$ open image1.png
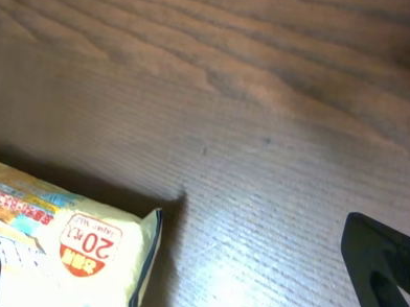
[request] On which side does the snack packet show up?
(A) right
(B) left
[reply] B
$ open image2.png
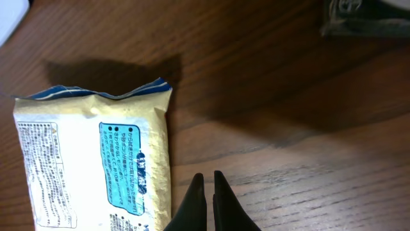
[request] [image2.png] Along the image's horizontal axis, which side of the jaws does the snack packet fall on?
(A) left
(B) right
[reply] A
